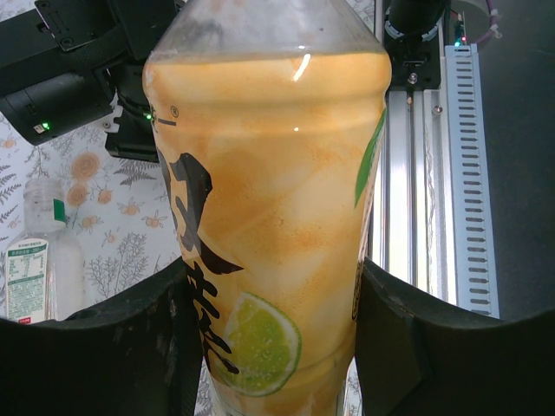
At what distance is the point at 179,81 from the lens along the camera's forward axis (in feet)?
0.214

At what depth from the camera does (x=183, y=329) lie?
98 mm

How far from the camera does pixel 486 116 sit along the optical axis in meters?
0.409

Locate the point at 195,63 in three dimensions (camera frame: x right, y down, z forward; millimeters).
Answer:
(-15, -27, 63)

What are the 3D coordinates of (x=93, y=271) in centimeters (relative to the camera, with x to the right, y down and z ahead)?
(-21.8, 7.6, 40.7)

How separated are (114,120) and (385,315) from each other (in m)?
0.315

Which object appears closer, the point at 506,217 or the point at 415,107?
the point at 506,217

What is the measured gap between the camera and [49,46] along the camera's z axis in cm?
19.9

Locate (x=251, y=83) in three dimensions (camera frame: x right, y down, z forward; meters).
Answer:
(-0.004, -0.022, 0.061)

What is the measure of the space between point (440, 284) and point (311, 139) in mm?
352

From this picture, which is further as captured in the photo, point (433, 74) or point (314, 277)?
point (433, 74)

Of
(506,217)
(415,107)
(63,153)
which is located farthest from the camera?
(63,153)

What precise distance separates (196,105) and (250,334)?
58mm

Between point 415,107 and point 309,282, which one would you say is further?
point 415,107

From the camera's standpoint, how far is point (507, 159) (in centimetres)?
39.1

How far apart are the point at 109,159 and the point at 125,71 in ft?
0.811

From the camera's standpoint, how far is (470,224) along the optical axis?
374 millimetres

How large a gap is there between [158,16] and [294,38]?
16.6 centimetres

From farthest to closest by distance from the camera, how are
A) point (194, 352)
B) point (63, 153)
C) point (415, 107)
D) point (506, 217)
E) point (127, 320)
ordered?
point (63, 153)
point (415, 107)
point (506, 217)
point (194, 352)
point (127, 320)

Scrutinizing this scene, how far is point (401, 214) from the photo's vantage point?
0.387 metres

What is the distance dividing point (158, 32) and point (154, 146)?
0.133 metres

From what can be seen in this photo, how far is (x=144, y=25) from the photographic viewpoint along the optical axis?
19.3 centimetres

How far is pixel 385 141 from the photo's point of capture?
0.415 m
